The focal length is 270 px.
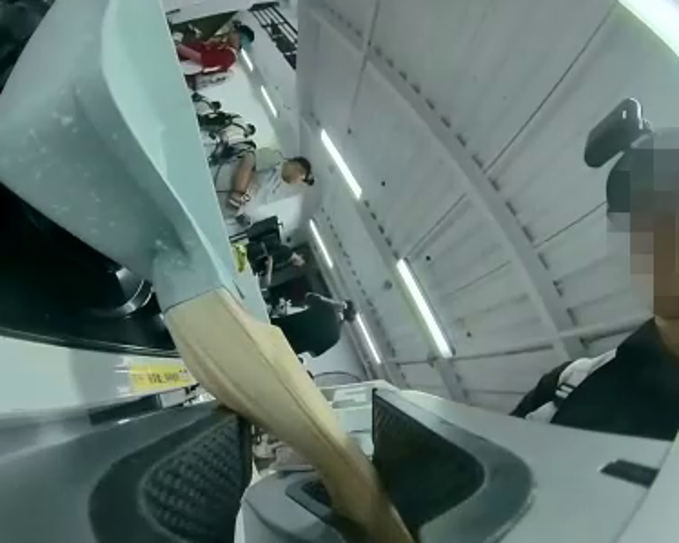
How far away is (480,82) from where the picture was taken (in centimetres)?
170.8

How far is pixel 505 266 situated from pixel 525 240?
358 millimetres

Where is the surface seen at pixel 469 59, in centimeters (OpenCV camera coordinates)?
(102.4, -159.6, 167.3)

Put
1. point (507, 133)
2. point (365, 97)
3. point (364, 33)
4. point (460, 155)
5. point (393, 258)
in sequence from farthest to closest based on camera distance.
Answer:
point (393, 258) > point (365, 97) > point (364, 33) > point (460, 155) > point (507, 133)

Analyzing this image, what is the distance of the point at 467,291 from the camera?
2839mm

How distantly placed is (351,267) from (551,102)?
141.62 inches

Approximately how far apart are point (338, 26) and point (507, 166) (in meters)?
2.584

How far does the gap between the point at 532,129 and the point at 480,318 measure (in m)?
1.908

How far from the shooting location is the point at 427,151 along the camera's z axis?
2552mm

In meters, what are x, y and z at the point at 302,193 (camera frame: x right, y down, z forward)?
(-0.616, -1.316, 4.450)

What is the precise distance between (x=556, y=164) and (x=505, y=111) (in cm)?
52.5

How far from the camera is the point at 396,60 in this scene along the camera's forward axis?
7.612ft

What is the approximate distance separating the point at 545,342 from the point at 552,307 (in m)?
0.447

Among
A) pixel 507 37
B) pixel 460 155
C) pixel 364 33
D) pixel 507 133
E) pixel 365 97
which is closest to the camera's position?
pixel 507 37

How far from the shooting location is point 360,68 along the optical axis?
2792 millimetres

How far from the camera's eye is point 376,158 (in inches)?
134.02

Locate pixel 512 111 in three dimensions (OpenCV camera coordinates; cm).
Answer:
(124.2, -110.2, 160.3)

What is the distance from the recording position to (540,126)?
148.0 cm

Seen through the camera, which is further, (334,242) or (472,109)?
(334,242)

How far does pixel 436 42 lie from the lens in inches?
71.94

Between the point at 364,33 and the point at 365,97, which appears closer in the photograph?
the point at 364,33

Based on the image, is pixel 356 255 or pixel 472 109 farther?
pixel 356 255

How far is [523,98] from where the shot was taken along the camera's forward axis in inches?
58.42
